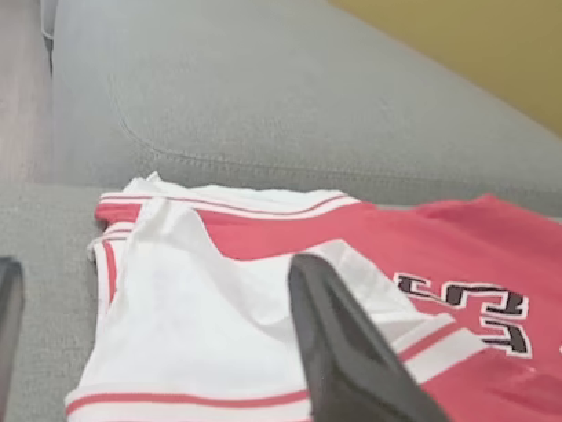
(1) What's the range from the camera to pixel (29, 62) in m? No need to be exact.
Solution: Roughly 1.76 m from the viewpoint.
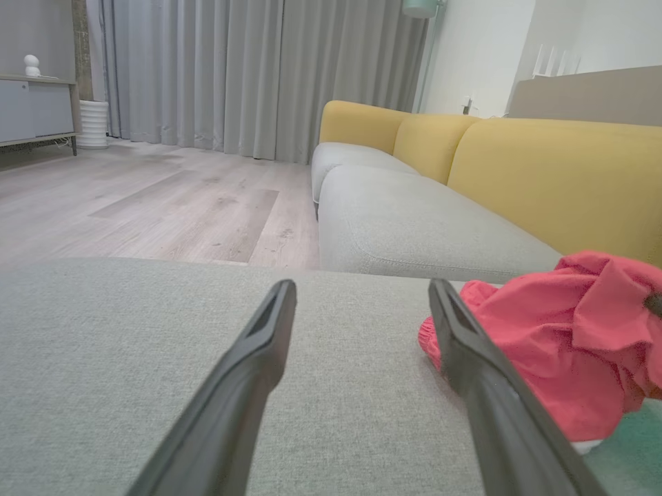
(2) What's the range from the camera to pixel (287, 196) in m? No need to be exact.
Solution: Roughly 2.29 m from the viewpoint.
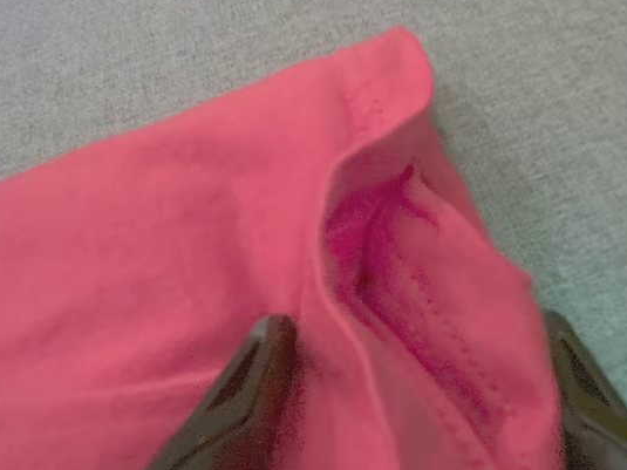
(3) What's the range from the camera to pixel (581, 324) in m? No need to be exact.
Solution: Roughly 0.09 m from the viewpoint.
